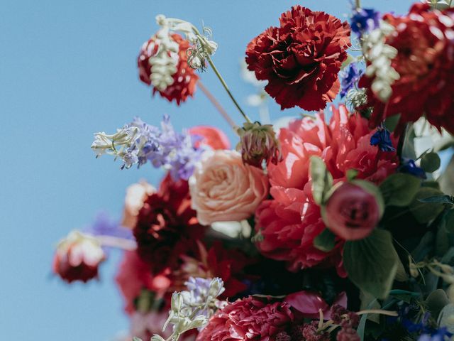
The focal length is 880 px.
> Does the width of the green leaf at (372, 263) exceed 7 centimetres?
nope
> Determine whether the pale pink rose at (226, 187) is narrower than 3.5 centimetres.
nope
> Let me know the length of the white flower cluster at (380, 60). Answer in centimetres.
5.0
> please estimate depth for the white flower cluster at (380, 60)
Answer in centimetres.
52.9
